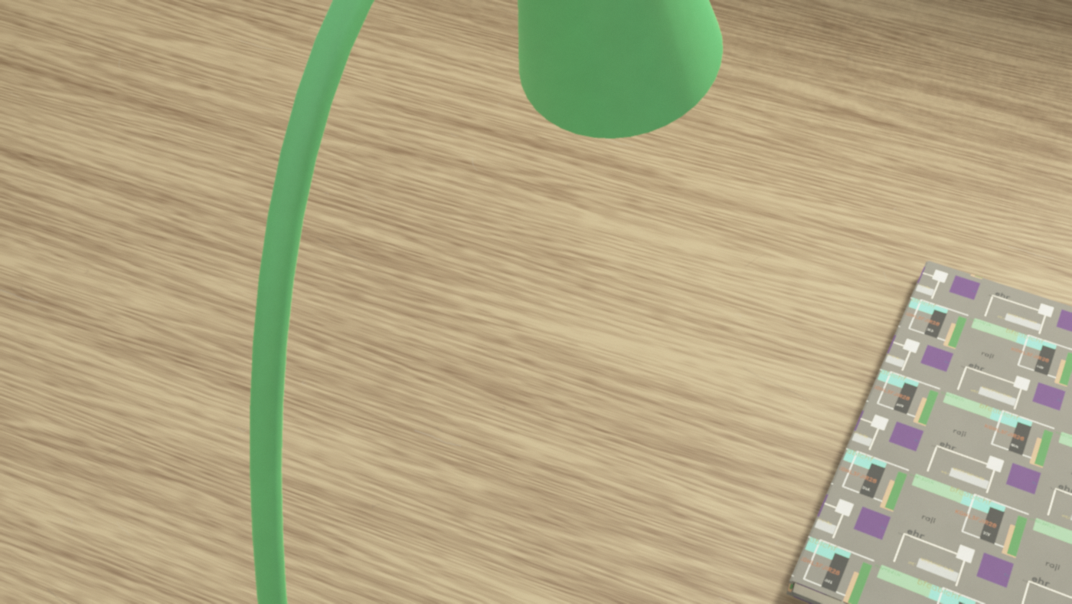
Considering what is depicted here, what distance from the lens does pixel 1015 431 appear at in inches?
28.79

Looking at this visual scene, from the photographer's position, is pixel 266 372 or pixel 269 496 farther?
pixel 269 496

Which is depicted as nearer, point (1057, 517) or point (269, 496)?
point (269, 496)

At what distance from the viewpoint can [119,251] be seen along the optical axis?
0.838m

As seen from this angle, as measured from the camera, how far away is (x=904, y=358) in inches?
30.16

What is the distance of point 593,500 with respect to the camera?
0.714m

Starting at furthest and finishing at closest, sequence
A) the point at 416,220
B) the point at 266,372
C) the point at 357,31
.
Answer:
the point at 416,220 → the point at 266,372 → the point at 357,31

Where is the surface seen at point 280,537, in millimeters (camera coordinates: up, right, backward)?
(-74, -81, -443)

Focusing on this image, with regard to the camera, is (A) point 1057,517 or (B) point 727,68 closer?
(A) point 1057,517

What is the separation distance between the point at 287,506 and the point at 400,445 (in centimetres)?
6.7

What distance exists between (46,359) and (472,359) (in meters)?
0.236

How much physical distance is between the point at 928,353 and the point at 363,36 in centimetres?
45.8

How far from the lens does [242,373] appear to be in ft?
2.530

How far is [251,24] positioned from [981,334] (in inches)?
21.53

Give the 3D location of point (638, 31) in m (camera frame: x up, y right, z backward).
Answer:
(0.086, 0.032, -0.445)

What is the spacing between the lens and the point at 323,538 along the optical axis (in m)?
0.696

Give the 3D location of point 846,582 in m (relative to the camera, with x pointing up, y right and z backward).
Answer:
(-0.133, 0.148, -0.666)

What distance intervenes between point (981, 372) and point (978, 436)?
0.045 meters

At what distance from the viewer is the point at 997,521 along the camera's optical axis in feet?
2.268

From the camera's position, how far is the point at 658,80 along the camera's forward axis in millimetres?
462

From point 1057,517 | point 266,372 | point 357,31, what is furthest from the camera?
point 1057,517

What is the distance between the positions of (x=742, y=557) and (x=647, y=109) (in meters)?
0.298

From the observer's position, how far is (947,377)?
757 millimetres
